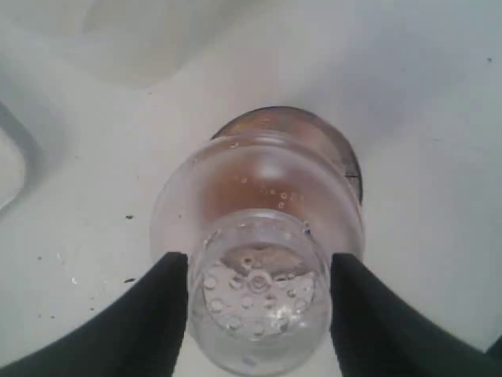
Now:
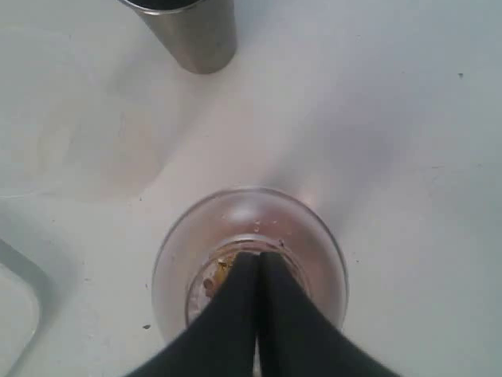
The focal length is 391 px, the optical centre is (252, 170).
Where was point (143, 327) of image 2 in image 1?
[126, 216]
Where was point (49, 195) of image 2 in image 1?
[53, 61]
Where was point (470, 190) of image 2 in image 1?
[456, 173]
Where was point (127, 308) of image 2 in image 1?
[113, 195]
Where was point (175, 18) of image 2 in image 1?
out of view
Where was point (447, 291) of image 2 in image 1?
[407, 252]
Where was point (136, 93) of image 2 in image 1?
out of view
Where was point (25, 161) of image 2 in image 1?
[33, 17]
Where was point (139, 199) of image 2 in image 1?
[149, 94]
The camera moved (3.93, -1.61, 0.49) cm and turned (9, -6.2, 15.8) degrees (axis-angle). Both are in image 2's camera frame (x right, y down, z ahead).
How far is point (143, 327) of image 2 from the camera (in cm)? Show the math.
In image 1: (126, 216)
Lens distortion: small
With the camera's turn undone = (126, 216) rotated by (-9, 6.2, -15.8) degrees = (193, 305)
Parallax in x = 193 - 143 = 50 px
Pixels from centre = 193 - 252 = -59 px
Depth = (focal length · move right - pixels from centre · move ahead) / parallax = (391 · 3.93 - (-59) · 0.49) / 50 = (1536.63 - (-28.91)) / 50 = 1565.54 / 50 = 31.3 cm
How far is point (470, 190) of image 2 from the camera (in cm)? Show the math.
In image 1: (456, 173)
Lens distortion: small
With the camera's turn undone = (456, 173) rotated by (-9, 6.2, -15.8) degrees = (515, 170)
Parallax in x = 515 - 470 = 45 px
Pixels from centre = 515 - 252 = 263 px
Depth = (focal length · move right - pixels from centre · move ahead) / parallax = (391 · 3.93 - 263 · 0.49) / 45 = (1536.63 - 128.87) / 45 = 1407.76 / 45 = 31.3 cm
